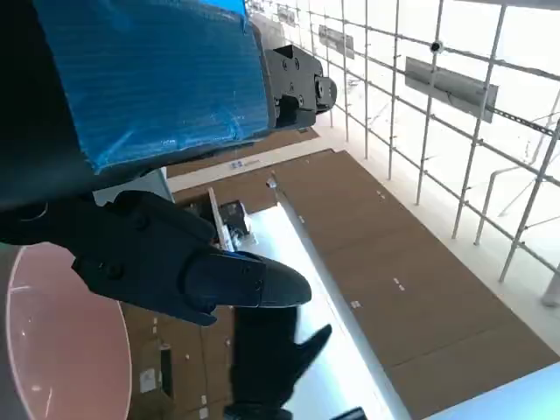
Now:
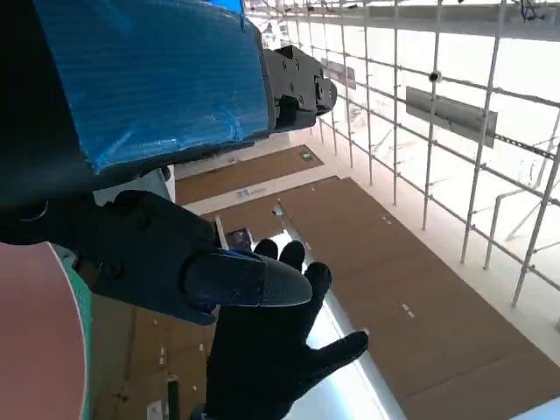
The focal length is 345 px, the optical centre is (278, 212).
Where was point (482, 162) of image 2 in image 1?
[479, 137]
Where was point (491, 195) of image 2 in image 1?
[486, 171]
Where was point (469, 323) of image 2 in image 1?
[457, 297]
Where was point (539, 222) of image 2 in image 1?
[532, 199]
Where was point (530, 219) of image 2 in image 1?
[524, 195]
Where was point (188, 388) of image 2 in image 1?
[181, 357]
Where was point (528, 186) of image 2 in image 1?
[523, 163]
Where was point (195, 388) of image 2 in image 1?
[188, 356]
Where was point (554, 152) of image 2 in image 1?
[552, 128]
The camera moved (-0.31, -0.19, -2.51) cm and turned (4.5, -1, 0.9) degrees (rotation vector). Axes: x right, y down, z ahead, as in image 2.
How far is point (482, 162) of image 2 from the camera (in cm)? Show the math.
Match in image 1: (479, 137)
Lens distortion: small
With the camera's turn undone = (479, 137) rotated by (-4.5, 1, -0.9) degrees = (483, 161)
Shift in x = 483 − 482 = 1 px, too small to triangulate
Depth ≈ 275.9 cm
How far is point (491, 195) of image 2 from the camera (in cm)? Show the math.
Match in image 1: (486, 171)
Lens distortion: small
With the camera's turn undone = (486, 171) rotated by (-4.5, 1, -0.9) degrees = (492, 195)
Shift in x = 492 − 491 = 1 px, too small to triangulate
Depth ≈ 275.8 cm
